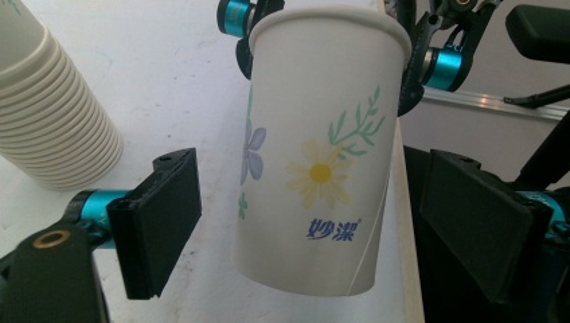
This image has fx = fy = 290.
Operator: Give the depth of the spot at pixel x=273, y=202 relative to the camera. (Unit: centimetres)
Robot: 7.6 cm
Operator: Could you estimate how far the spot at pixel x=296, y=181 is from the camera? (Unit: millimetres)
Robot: 74 mm
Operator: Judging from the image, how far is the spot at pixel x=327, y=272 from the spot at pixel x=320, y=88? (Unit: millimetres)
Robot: 49 mm
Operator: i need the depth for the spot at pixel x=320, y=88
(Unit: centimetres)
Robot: 7.6 cm
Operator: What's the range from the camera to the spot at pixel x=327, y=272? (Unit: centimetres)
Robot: 7.8 cm
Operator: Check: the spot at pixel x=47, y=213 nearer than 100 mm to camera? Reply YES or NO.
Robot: NO
